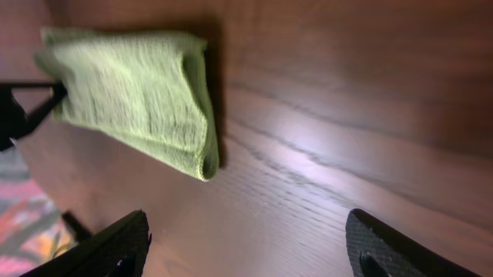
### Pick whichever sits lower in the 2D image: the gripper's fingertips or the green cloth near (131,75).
the gripper's fingertips

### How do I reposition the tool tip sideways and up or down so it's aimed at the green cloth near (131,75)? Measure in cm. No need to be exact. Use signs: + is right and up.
[-9, 3]

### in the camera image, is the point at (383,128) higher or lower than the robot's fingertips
higher

